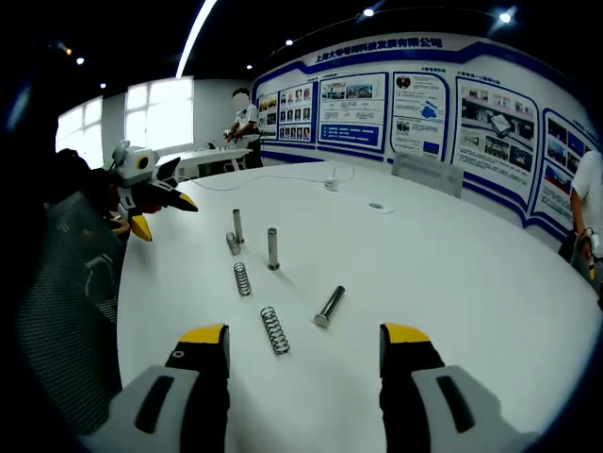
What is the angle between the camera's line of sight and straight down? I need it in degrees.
63
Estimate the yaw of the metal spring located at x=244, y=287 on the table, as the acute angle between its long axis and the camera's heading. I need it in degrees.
25
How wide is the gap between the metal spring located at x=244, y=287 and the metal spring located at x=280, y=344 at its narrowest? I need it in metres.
0.031
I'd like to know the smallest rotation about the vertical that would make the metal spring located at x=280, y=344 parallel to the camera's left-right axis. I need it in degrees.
68
